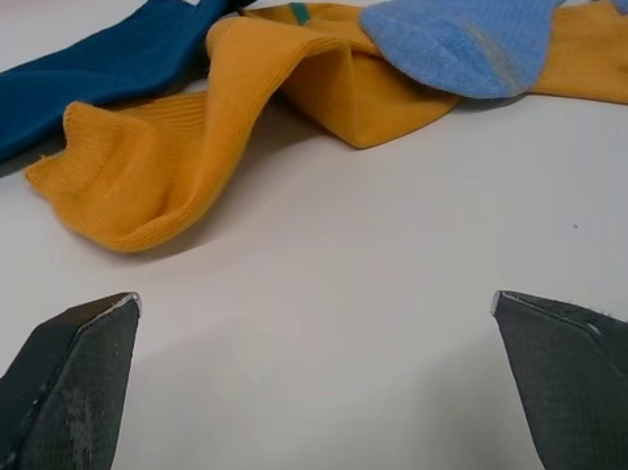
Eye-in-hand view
I'd like the distance from the camera to the surface at x=564, y=64. Use cm.
23.8
I'd like the distance from the camera to the surface at x=126, y=36. Use cm.
25.2
I'd like the distance from the camera to the surface at x=360, y=95. Use cm.
20.3
I'd like the distance from the camera to the surface at x=200, y=88. Use cm.
21.9
I'd like the distance from the camera to the surface at x=313, y=386. Use cm.
12.0
